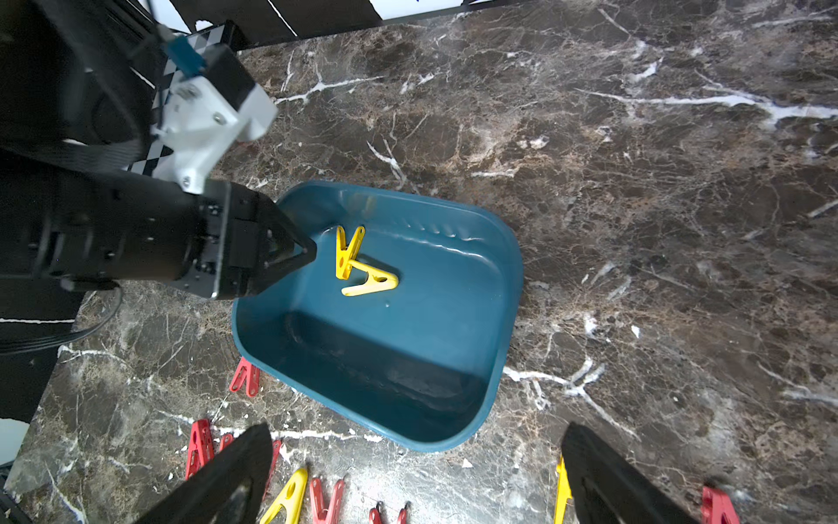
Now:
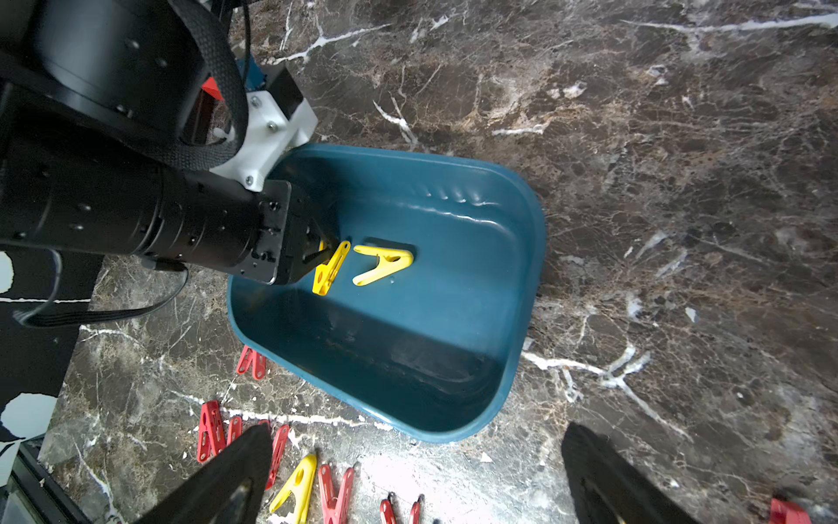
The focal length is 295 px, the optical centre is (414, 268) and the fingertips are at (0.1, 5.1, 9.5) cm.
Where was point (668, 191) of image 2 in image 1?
[615, 228]
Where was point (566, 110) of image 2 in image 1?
[532, 158]
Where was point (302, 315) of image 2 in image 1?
[297, 334]
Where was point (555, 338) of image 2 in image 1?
[526, 353]
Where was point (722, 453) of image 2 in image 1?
[663, 449]
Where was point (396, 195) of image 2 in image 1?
[392, 228]
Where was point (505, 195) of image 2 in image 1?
[482, 229]
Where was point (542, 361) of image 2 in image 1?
[515, 374]
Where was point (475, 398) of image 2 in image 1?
[462, 412]
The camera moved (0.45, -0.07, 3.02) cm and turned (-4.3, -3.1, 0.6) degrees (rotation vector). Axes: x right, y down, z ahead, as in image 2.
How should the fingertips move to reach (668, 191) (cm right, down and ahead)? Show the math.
In image 1: (615, 228)
Lens distortion: small
With the camera's turn undone = (615, 228) rotated by (4.3, 3.1, -0.6) degrees = (642, 201)
Shift in x = 642 - 668 = -26 px
Pixels from centre = 642 - 414 = 228 px
Depth = (focal length · move right - pixels from centre · move ahead) / shift = (295 · 0.45 - 228 · 3.02) / (-26) = (132.75 - 688.56) / (-26) = -555.81 / (-26) = 21.4 cm
Right of the camera ≈ 18.5 cm
Down from the camera ≈ -5.3 cm
Offset = (right, down, depth) - fingertips = (18.5, -5.3, 21.4) - (0.1, 5.1, 9.5) = (18.4, -10.4, 11.9) cm
Is that point where the fingertips would close? no
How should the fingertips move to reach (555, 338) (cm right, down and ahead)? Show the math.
In image 1: (526, 353)
Lens distortion: small
With the camera's turn undone = (526, 353) rotated by (4.3, 3.1, -0.6) degrees = (543, 330)
Shift in x = 543 - 555 = -12 px
Pixels from centre = 543 - 414 = 129 px
Depth = (focal length · move right - pixels from centre · move ahead) / shift = (295 · 0.45 - 129 · 3.02) / (-12) = (132.75 - 389.58) / (-12) = -256.83 / (-12) = 21.4 cm
Right of the camera ≈ 10.3 cm
Down from the camera ≈ 4.7 cm
Offset = (right, down, depth) - fingertips = (10.3, 4.7, 21.4) - (0.1, 5.1, 9.5) = (10.2, -0.4, 11.9) cm
Is that point where the fingertips would close? no
